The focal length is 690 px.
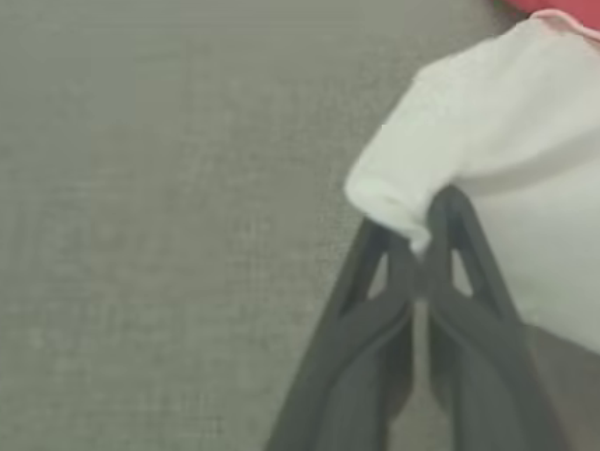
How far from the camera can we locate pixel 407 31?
36.2 centimetres

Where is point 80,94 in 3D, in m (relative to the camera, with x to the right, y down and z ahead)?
(-0.102, -0.063, 0.347)

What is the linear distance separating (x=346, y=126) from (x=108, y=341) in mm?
131

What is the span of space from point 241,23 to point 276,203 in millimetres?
146

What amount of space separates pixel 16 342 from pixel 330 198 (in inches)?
4.68

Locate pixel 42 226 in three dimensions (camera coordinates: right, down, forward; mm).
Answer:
(-97, -1, 291)

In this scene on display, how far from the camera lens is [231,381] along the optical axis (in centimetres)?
23.4

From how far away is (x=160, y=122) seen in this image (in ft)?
1.067

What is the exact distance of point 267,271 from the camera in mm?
260

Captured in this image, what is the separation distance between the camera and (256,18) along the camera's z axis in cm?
38.6

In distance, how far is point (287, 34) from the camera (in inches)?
14.56

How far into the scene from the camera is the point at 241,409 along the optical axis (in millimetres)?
227

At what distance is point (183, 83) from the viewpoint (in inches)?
13.62

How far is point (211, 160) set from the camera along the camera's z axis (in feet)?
0.996

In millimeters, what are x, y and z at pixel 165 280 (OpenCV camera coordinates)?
(-47, 19, 264)
